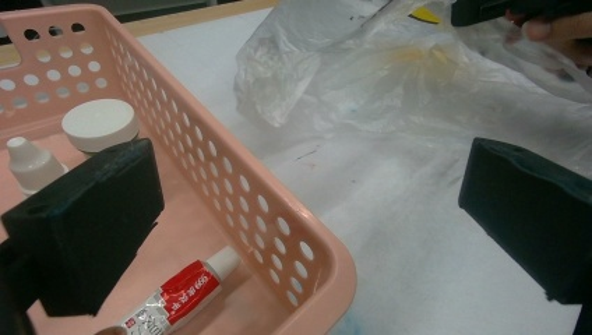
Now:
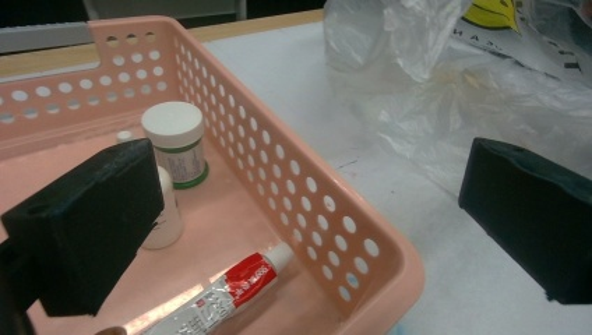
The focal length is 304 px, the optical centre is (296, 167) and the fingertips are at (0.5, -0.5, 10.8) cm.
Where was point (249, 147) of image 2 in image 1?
[187, 145]
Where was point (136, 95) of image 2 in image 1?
[72, 94]
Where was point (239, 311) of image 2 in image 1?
[177, 327]
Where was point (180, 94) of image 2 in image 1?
[123, 90]
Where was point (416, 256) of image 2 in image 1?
[348, 257]
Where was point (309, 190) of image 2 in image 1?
[243, 189]
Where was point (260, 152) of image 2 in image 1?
[197, 150]
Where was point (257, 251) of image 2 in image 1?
[199, 258]
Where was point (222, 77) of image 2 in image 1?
[153, 70]
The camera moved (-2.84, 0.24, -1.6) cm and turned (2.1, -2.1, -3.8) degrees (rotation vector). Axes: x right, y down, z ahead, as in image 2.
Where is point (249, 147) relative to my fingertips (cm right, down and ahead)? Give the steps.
Same point in image 1: (187, 145)
Lens distortion: small
With the camera's turn undone = (187, 145) rotated by (-2.1, 2.1, 3.8) degrees = (201, 150)
Disparity in x = 201 - 249 = -48 px
Pixels from centre = 201 - 296 = -95 px
Depth = (focal length · move right - pixels from centre · move ahead) / disparity = (304 · (-2.84) - (-95) · (-1.6)) / (-48) = (-863.36 - 152) / (-48) = -1015.36 / (-48) = 21.2 cm
Right of the camera = (x - centre x) · depth / focal length = (249 - 296) · 21.2 / 304 = -3.3 cm
Down from the camera = (y - centre y) · depth / focal length = (147 - 167) · 21.2 / 304 = -1.4 cm
From the fingertips = (right, down, depth) - fingertips = (-3.3, -1.4, 21.2) - (0.5, -0.5, 10.8) = (-3.8, -0.9, 10.4) cm
Between the fingers? no
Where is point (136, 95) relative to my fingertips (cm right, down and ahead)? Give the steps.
Same point in image 1: (72, 94)
Lens distortion: small
With the camera's turn undone = (72, 94) rotated by (-2.1, 2.1, 3.8) degrees = (95, 94)
Disparity in x = 95 - 136 = -41 px
Pixels from centre = 95 - 296 = -201 px
Depth = (focal length · move right - pixels from centre · move ahead) / disparity = (304 · (-2.84) - (-201) · (-1.6)) / (-41) = (-863.36 - 321.6) / (-41) = -1184.96 / (-41) = 28.9 cm
Right of the camera ≈ -15.4 cm
Down from the camera ≈ -6.9 cm
From the fingertips = (right, down, depth) - fingertips = (-15.4, -6.9, 28.9) - (0.5, -0.5, 10.8) = (-15.9, -6.4, 18.1) cm
Between the fingers? no
